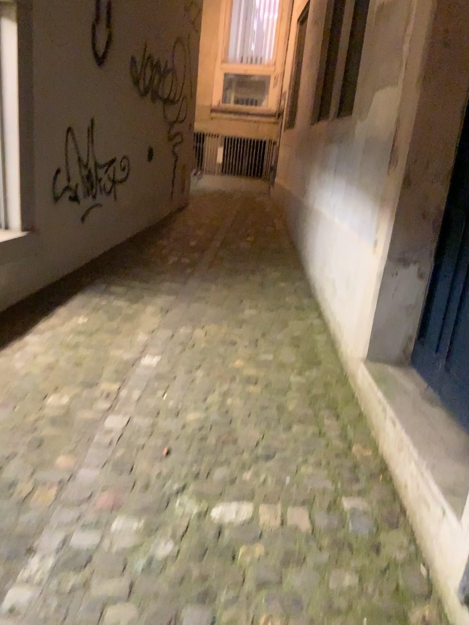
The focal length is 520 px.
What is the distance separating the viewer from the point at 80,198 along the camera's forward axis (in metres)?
3.54

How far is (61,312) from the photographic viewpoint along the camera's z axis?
296 cm

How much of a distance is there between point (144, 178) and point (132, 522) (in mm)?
3700

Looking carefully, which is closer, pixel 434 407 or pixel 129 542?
pixel 129 542

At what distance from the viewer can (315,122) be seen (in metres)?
4.50

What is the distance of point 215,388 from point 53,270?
153 cm

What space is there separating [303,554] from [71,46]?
302 centimetres

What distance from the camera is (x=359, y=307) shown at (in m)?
2.47

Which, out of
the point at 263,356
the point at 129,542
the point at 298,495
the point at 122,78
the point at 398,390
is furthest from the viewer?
the point at 122,78

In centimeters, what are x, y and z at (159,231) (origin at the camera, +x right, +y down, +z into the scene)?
(-71, -70, 490)

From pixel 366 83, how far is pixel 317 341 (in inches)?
55.5

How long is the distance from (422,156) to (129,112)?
9.27 feet

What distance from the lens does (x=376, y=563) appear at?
1530 millimetres

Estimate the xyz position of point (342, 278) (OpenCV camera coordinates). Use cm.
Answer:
(59, -15, 282)

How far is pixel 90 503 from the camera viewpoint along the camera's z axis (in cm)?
166

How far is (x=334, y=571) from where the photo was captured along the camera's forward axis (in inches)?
58.8

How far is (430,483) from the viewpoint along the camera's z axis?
5.08ft

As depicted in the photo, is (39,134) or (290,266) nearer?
(39,134)

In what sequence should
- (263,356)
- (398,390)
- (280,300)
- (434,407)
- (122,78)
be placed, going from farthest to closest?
(122,78)
(280,300)
(263,356)
(398,390)
(434,407)

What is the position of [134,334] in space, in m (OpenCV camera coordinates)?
(-0.54, 0.16, 2.82)

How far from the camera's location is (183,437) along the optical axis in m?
2.02

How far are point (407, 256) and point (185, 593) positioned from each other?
1548 millimetres
